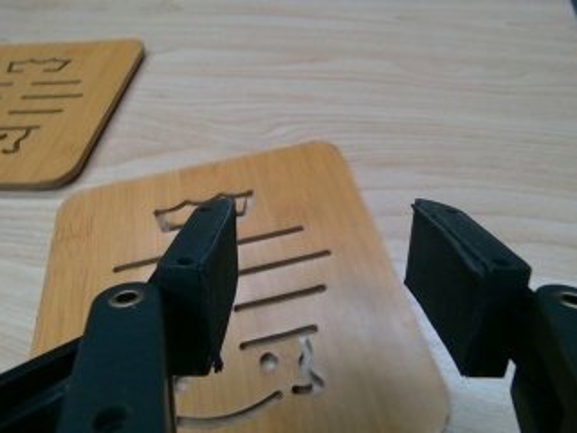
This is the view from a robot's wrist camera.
### How much distance separates the camera from the spot at (82, 163), in cm? A rough figure will do.
Approximately 21 centimeters.

### Is the spot at (222, 76) at a shallower depth than the spot at (278, 221)? (Y/N)
N.

### What's the depth of the spot at (412, 60) in this frame, in cm? A rough figure will do.
Approximately 25 centimeters.

### How far from the camera would you say the spot at (287, 224) is, in cm? A rough figure will do.
Approximately 17 centimeters.

### I'd like the distance from the camera to the spot at (163, 55). Answer in cm. A rough figure will do.
Approximately 28 centimeters.

### does the camera sit more than 3 centimeters from the spot at (119, 370)
(Y/N)
Y.

